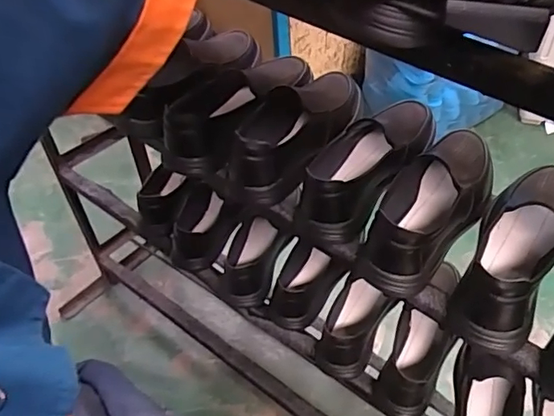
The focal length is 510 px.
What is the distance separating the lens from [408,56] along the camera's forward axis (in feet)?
1.162

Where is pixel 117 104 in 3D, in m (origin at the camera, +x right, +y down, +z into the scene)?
(-0.081, -0.055, 0.281)

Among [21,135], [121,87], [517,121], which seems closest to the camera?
[21,135]

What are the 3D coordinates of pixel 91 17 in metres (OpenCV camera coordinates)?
(-0.070, -0.074, 0.206)

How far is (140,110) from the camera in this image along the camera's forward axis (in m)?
0.739

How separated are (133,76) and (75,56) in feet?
0.182

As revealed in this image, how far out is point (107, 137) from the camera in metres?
1.197

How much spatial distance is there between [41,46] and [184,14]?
0.217ft

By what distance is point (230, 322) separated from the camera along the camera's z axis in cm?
136.6

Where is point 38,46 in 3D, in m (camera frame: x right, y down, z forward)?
(-0.085, -0.060, 0.200)

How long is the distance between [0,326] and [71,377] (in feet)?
0.117

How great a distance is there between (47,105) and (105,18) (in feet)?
0.137

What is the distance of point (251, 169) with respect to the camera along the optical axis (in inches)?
24.58

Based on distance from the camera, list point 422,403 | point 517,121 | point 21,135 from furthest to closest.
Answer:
point 517,121, point 422,403, point 21,135

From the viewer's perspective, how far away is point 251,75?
735 millimetres

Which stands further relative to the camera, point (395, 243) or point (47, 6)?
point (395, 243)

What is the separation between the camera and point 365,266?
0.559 meters

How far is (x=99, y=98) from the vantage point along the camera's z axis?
0.272m

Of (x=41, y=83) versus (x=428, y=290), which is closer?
(x=41, y=83)

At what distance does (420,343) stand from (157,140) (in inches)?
20.34

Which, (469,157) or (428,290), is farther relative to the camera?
(469,157)

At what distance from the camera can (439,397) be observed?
3.511ft

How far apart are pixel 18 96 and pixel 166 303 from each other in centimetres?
114.0
